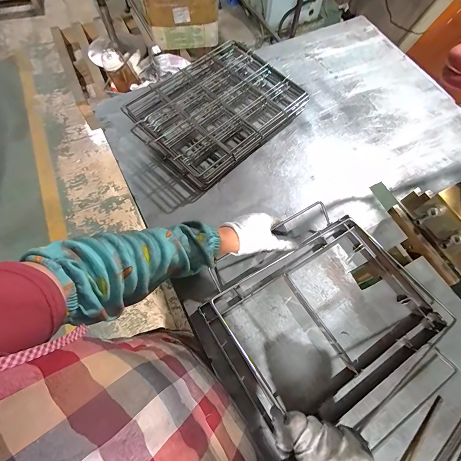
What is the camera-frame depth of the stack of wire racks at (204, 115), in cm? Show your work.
Edge pixels: (158, 154), (269, 63)
Physical span parallel to the image plane ≈ 31.0 cm
Span in the image = √((269 - 158)² + (154 - 63)²) = 144 px
Focal length ≈ 270 px
Distance = focal length · physical span / span in the image = 270 · 31.0 / 144 = 58.1 cm
